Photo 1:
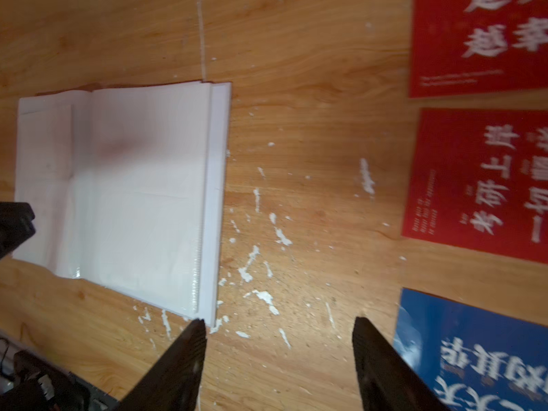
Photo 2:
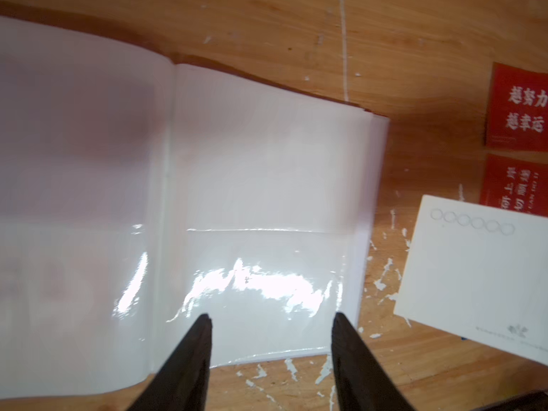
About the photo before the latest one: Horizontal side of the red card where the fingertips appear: left
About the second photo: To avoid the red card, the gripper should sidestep left.
